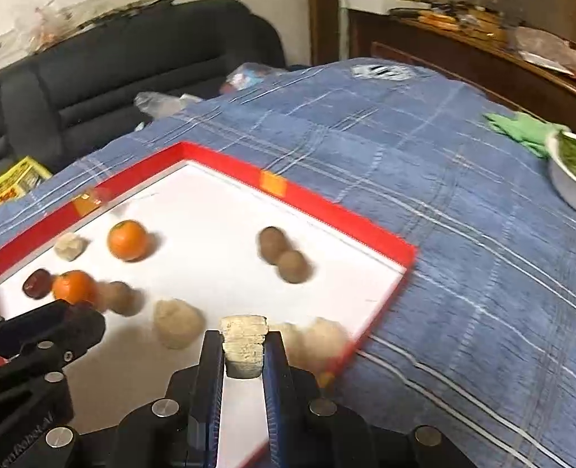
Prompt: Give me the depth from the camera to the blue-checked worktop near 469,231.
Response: 279 millimetres

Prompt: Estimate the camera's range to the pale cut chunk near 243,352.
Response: 106 millimetres

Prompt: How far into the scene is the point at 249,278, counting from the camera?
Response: 236 millimetres

